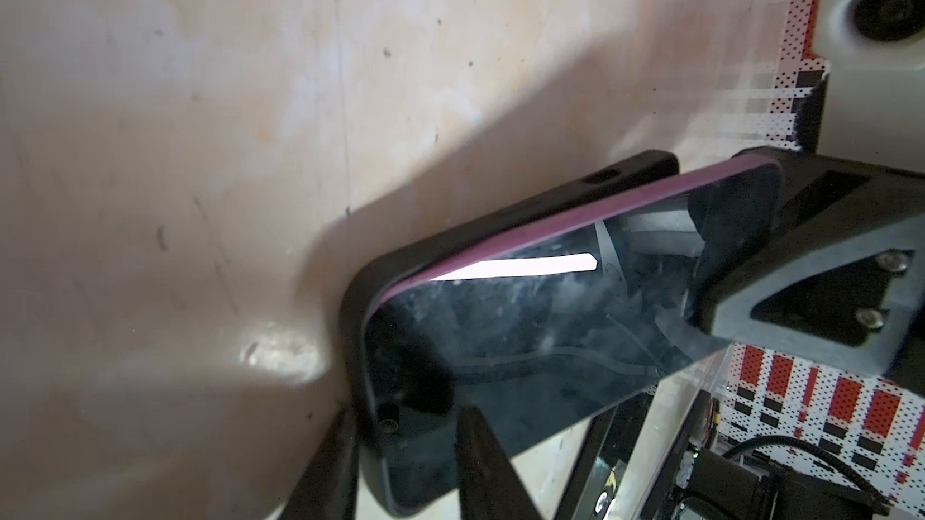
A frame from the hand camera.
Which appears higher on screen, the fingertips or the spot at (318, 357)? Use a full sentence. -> The spot at (318, 357) is higher in the 2D image.
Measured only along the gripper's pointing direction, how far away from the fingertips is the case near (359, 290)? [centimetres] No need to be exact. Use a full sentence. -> To be level with the case near (359, 290), the gripper must still advance 1 centimetre.
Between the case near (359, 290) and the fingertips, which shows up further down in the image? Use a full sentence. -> The fingertips are further down in the image.
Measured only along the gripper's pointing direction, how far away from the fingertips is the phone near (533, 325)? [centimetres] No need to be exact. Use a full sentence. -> To be level with the phone near (533, 325), the gripper must still advance 2 centimetres.
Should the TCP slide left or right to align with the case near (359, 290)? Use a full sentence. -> For alignment with the case near (359, 290), the direction of travel is left.
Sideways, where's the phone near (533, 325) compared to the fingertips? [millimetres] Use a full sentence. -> To be in line with the phone near (533, 325), the fingertips should slide 35 millimetres to the right.
